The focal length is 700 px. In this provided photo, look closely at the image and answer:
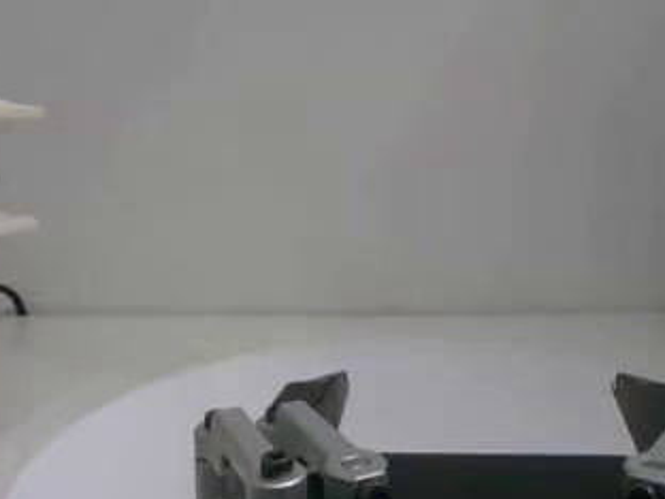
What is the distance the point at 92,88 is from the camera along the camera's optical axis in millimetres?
681

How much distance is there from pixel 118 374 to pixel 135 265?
0.177 metres

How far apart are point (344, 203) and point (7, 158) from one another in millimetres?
316

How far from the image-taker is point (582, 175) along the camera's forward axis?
0.630m

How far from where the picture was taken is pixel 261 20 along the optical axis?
645 mm

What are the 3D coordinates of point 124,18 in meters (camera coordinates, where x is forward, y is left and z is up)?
(0.665, 0.185, 0.211)

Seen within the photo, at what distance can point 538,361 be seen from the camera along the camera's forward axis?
0.519 metres

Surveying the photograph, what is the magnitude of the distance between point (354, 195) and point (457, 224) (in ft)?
0.330

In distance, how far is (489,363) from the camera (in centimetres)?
51.4

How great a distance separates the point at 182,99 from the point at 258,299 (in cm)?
20.0

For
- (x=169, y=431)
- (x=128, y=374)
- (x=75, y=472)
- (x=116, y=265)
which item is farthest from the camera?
(x=116, y=265)

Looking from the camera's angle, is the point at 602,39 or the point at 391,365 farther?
the point at 602,39

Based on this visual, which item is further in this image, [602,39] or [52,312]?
[52,312]

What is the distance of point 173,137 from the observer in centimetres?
67.7

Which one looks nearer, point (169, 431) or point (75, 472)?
point (75, 472)

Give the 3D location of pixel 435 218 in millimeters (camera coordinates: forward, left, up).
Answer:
(656, -99, 29)

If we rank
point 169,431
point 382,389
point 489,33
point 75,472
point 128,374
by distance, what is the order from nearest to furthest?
point 75,472
point 169,431
point 382,389
point 128,374
point 489,33

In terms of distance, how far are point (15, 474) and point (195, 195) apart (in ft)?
1.082

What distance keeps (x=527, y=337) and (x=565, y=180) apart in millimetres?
160

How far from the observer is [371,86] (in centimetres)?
64.2

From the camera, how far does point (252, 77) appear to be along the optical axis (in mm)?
656

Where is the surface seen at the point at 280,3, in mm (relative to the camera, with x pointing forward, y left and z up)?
(640, 46, 223)

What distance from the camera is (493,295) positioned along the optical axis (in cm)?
66.2
